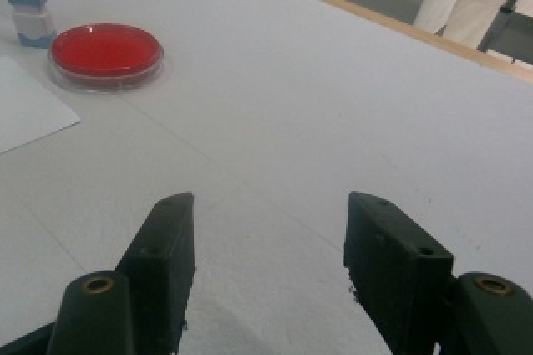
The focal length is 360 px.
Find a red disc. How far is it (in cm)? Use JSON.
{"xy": [102, 49], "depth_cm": 26.2}
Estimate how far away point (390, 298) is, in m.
0.077
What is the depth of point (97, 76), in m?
0.239
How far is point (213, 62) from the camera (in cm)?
29.3
